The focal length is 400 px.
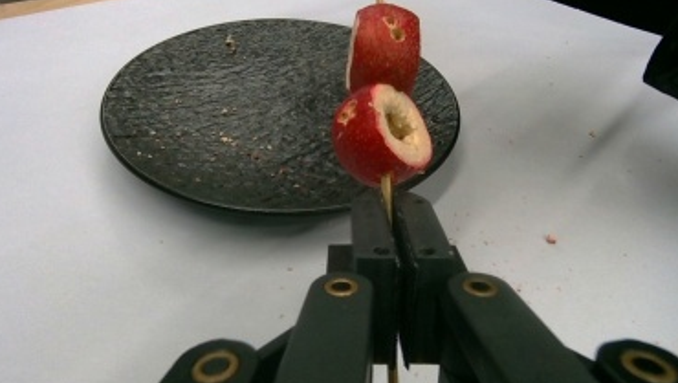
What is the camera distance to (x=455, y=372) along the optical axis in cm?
7.1

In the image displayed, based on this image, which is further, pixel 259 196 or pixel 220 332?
pixel 259 196

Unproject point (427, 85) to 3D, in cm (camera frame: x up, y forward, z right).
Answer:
(7.1, 26.7, 6.0)

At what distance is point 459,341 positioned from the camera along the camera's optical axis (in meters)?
0.066

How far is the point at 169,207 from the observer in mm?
199

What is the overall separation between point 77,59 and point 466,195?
0.951ft

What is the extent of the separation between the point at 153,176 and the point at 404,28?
12.9 cm

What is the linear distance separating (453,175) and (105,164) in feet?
0.645

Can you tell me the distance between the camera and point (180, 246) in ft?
0.601

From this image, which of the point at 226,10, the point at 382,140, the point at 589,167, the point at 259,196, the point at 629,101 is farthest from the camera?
the point at 226,10

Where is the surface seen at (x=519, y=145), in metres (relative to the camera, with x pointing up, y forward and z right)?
(0.030, 0.260, 0.119)

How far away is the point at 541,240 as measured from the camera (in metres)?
0.202

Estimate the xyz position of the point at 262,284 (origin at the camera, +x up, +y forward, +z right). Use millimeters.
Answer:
(-41, 172, -33)

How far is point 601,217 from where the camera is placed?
217 mm

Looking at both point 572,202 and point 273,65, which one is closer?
point 572,202

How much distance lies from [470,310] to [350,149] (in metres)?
0.050

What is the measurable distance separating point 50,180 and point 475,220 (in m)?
0.223

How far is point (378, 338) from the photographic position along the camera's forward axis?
0.078m

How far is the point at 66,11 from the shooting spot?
0.347 m

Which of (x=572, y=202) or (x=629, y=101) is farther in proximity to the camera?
(x=629, y=101)

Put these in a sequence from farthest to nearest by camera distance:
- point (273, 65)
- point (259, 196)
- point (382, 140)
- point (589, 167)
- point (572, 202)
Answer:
point (273, 65) > point (589, 167) > point (572, 202) > point (259, 196) > point (382, 140)

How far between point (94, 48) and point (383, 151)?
0.306 m

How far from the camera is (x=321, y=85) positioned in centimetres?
27.6
